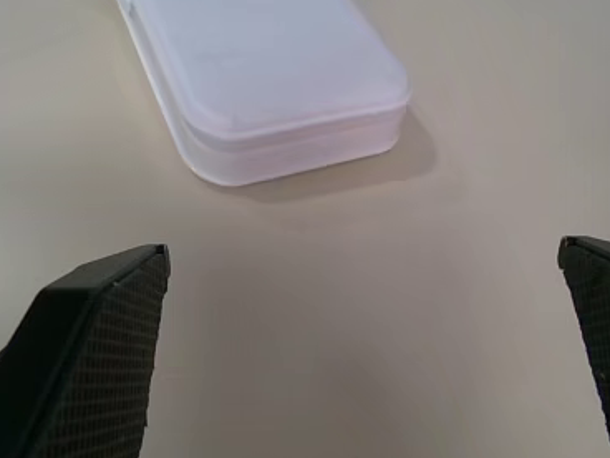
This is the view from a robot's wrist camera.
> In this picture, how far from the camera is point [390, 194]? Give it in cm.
about 21.3 centimeters
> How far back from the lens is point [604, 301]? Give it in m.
about 0.089 meters
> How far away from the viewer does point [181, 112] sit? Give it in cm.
about 18.6 centimeters
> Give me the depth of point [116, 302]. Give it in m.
about 0.079 meters
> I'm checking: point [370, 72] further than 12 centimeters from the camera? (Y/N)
Y
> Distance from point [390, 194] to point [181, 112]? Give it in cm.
about 7.2 centimeters
